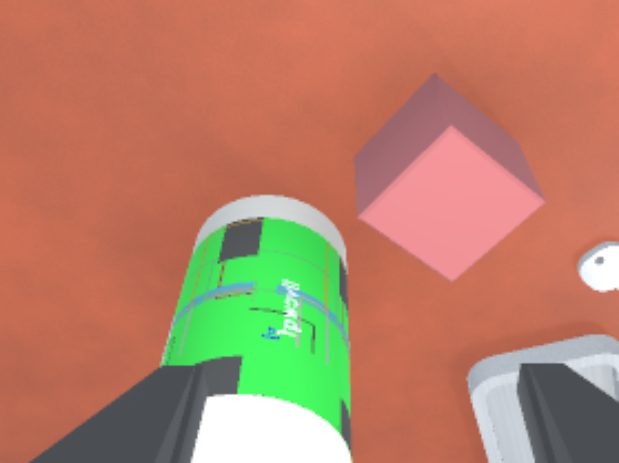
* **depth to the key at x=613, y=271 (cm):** 27.0
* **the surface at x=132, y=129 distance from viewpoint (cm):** 24.5
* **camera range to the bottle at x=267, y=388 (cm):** 18.3
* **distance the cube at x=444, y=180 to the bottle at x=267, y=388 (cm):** 7.9
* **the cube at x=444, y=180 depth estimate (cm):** 20.5
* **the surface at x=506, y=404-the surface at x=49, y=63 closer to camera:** surface at x=49, y=63
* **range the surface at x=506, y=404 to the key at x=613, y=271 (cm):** 8.5
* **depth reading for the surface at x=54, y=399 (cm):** 32.7
